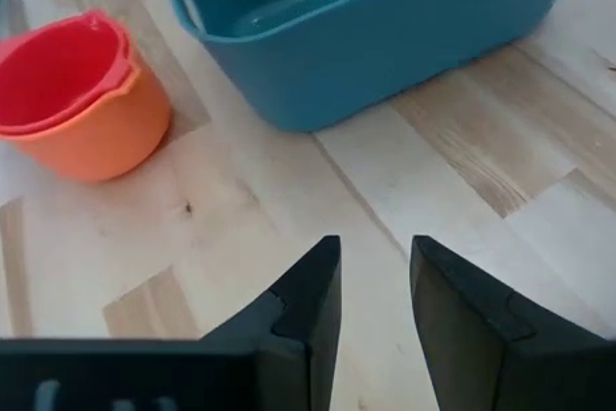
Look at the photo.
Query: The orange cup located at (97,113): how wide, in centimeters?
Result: 10 cm.
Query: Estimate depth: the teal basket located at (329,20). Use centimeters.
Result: 16 cm.
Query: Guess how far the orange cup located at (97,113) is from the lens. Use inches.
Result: 8 in.
